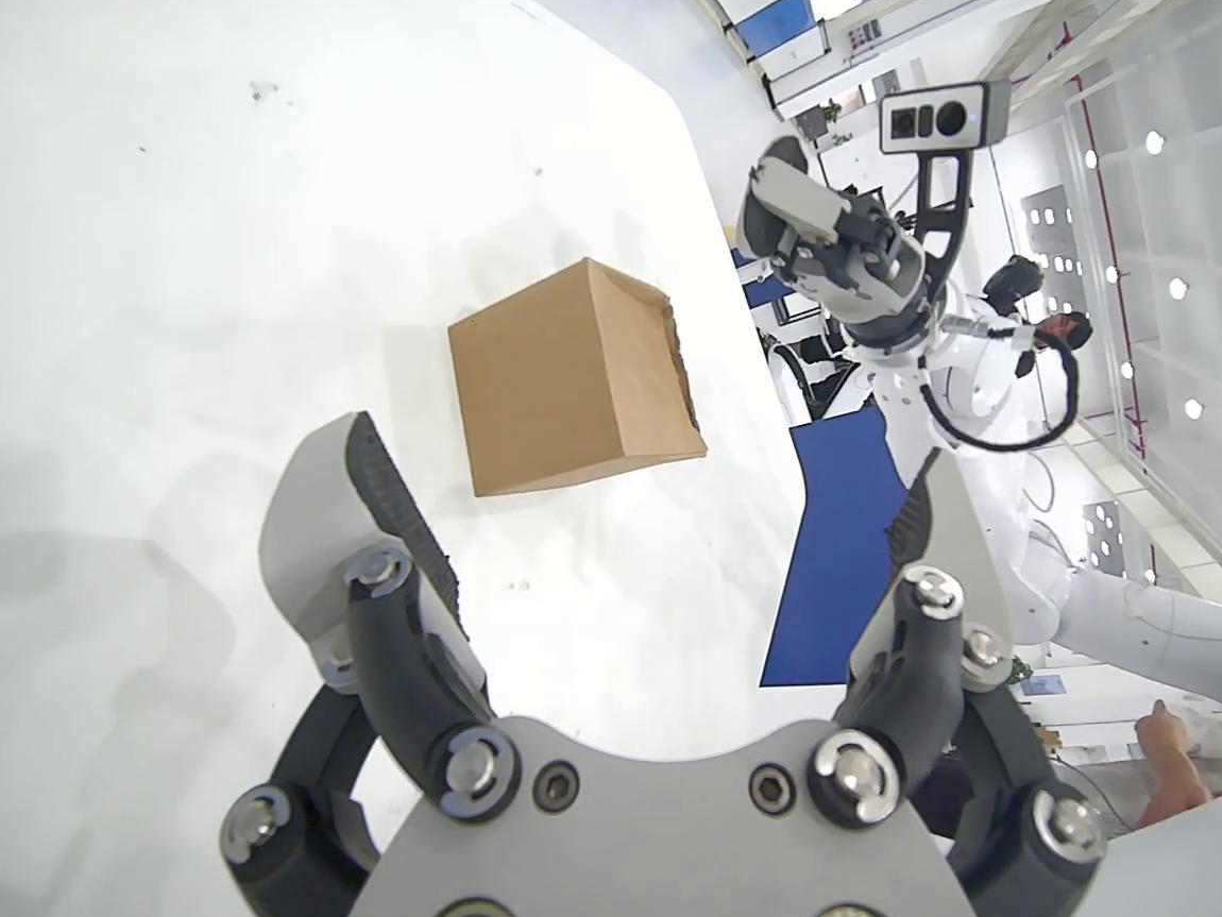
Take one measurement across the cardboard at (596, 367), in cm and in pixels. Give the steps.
Physical span ≈ 10.4 cm
Edge pixels: (460, 398), (680, 349)
Span in pixels = √((680 − 460)² + (398 − 349)²) = 225 px
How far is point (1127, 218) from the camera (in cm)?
538.2
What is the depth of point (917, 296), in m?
0.31
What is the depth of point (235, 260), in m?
0.16
